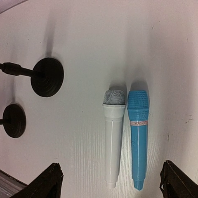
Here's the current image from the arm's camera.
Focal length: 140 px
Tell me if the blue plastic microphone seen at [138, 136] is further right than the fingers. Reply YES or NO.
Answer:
YES.
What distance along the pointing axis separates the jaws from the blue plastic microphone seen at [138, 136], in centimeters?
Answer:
15.5 cm.
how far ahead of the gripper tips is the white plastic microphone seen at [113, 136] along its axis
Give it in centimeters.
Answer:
16.5 cm.
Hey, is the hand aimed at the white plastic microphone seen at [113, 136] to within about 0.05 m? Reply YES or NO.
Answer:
NO.
